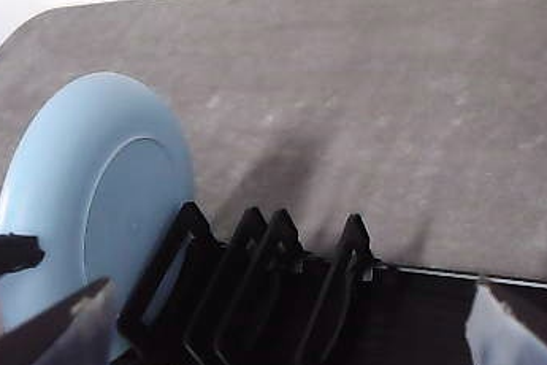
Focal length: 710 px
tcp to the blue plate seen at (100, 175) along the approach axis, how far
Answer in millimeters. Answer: 262 millimeters
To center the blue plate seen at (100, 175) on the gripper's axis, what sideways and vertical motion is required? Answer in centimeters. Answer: left 11.0 centimeters / down 8.5 centimeters
